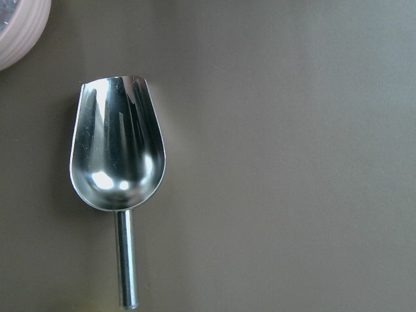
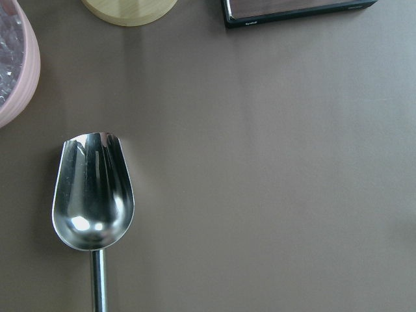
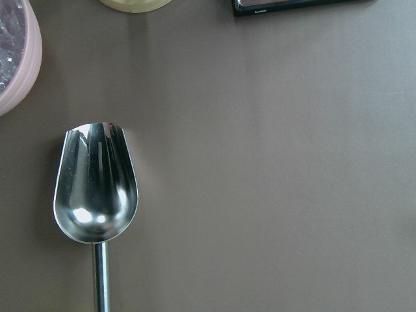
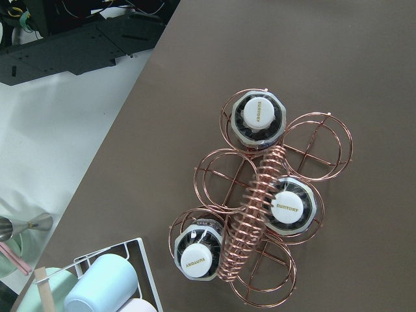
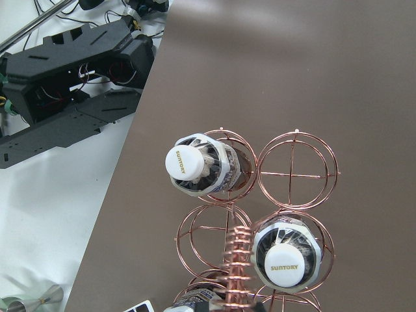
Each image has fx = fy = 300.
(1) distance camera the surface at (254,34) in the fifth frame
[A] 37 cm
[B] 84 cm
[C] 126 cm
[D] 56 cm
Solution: D
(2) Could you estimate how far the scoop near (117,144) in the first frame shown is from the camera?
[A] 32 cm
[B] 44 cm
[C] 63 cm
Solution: A
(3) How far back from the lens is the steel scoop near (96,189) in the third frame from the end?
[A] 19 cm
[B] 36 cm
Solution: B
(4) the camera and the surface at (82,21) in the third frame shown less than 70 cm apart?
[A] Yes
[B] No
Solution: A
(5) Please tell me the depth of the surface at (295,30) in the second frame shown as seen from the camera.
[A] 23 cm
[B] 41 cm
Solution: B
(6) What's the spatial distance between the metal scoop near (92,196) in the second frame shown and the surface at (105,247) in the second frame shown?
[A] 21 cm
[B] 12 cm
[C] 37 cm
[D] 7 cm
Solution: D
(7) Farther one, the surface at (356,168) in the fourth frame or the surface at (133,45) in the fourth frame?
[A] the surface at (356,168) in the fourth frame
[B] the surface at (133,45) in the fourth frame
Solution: B
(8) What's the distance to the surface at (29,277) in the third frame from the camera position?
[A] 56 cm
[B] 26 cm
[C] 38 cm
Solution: C
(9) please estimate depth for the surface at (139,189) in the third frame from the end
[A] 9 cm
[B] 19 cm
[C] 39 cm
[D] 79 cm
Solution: C
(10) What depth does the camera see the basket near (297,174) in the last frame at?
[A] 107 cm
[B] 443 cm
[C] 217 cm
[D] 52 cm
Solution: D
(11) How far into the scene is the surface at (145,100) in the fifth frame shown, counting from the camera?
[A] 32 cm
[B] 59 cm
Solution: B
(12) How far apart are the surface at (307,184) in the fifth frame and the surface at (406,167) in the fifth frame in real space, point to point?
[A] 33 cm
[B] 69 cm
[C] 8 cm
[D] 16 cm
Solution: D
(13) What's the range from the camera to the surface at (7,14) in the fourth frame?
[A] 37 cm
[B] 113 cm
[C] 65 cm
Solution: C
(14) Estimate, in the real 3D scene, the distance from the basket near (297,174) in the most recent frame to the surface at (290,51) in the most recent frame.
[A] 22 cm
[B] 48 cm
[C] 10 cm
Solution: A
